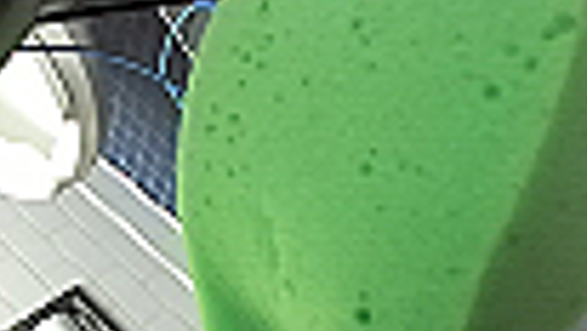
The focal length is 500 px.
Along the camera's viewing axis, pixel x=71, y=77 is 65.5 cm out.
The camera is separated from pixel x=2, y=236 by 113.3 cm.
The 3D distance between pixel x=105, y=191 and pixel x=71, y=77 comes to 68.7 cm.
